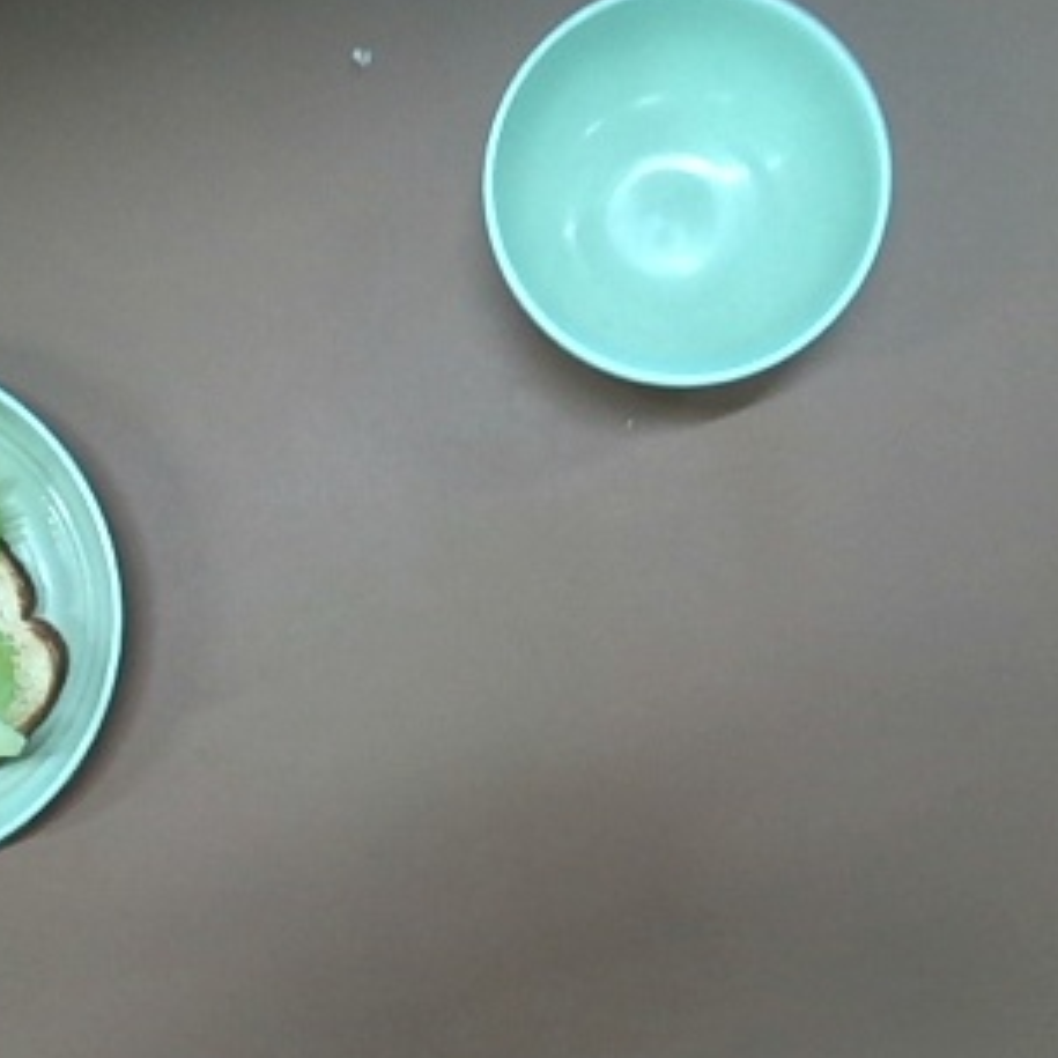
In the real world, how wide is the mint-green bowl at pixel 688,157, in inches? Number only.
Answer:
5.3
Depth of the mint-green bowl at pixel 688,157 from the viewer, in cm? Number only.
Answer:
48.1
